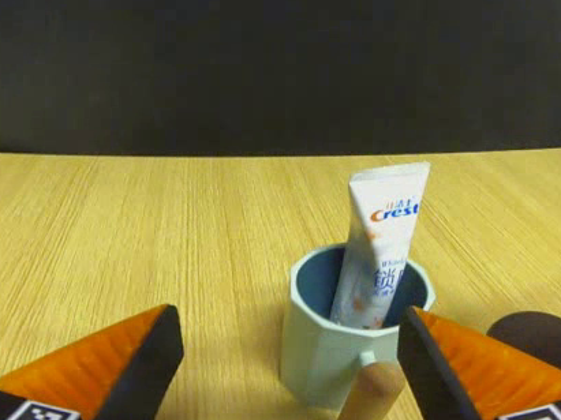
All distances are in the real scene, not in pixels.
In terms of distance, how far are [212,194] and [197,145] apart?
0.096 meters

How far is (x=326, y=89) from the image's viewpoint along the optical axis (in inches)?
19.47

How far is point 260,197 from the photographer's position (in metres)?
0.478

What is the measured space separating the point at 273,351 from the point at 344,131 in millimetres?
339

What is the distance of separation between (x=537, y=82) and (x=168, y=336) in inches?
23.26

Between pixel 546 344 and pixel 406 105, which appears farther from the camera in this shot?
pixel 406 105

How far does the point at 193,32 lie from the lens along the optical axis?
43.0 cm

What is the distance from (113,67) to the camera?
17.71 inches

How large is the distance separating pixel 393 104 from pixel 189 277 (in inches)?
13.50

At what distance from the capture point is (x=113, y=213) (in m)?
0.429

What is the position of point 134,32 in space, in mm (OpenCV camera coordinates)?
(-164, -217, 423)

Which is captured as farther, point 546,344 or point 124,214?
point 124,214

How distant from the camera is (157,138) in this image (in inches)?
20.45

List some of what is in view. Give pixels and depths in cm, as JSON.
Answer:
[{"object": "dark round coaster", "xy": [541, 338], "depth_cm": 29.7}, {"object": "desktop", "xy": [68, 257], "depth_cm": 36.4}, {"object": "light wooden handle", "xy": [365, 405], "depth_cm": 19.1}, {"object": "toothpaste", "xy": [377, 246], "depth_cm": 20.0}, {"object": "cup", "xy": [341, 338], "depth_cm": 20.9}]

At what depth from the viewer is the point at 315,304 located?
0.268 metres

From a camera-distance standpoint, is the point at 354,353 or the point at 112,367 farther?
the point at 354,353

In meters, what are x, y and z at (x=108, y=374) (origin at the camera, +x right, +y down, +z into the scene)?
(-0.047, 0.054, 0.107)

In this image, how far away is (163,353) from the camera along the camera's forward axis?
14.0 cm
